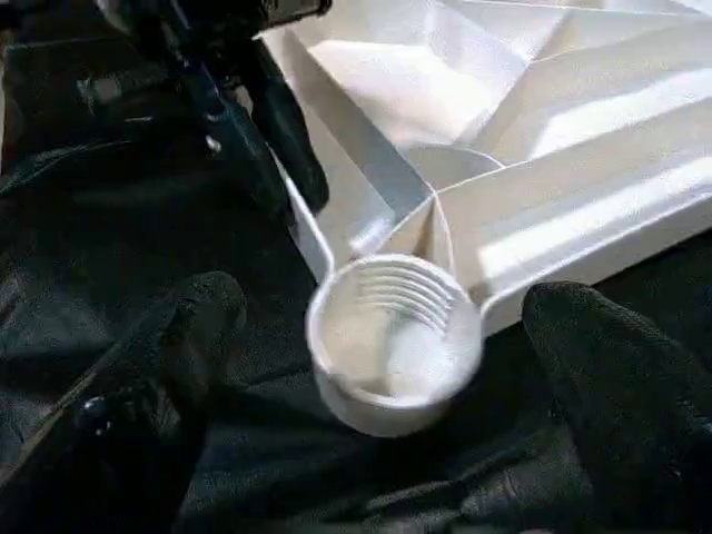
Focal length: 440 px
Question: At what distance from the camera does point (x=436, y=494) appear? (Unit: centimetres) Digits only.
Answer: 14.0

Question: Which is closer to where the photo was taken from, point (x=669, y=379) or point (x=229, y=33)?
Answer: point (x=669, y=379)

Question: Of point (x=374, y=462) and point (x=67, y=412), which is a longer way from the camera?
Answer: point (x=374, y=462)

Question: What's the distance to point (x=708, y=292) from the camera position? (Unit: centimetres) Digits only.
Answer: 18.9

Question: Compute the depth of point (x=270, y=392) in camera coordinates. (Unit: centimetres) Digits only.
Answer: 16.0

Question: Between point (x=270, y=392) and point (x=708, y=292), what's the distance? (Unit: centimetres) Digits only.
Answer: 18.9

